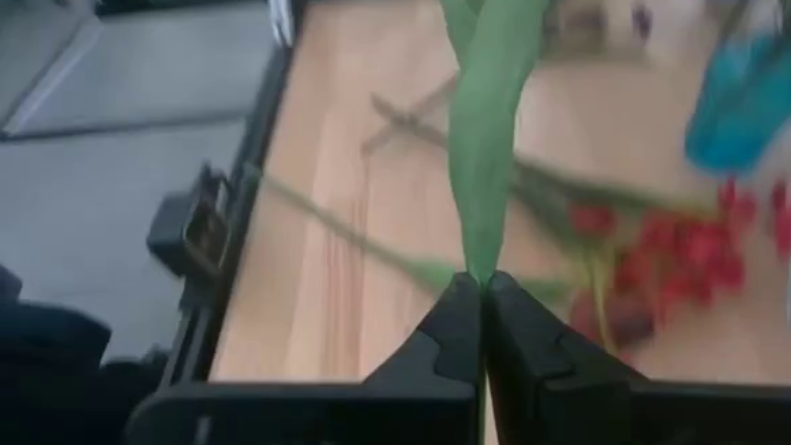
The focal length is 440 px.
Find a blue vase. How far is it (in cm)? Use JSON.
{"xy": [735, 124], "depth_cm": 31.3}
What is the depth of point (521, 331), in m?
0.076
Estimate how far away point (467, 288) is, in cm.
9.6
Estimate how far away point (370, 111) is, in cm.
42.2
